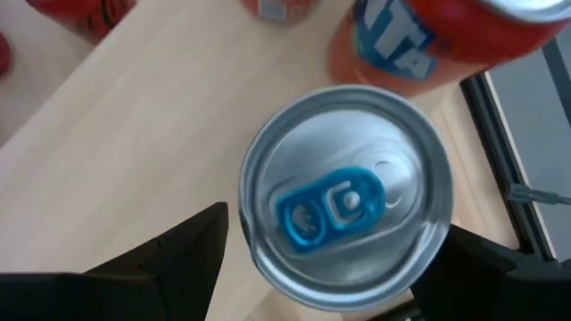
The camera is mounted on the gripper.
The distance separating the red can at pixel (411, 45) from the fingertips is 70 millimeters.
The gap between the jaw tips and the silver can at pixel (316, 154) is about 40 millimeters.
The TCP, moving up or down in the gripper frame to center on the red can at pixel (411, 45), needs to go 59 millimeters up.
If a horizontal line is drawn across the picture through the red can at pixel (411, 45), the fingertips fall below it.
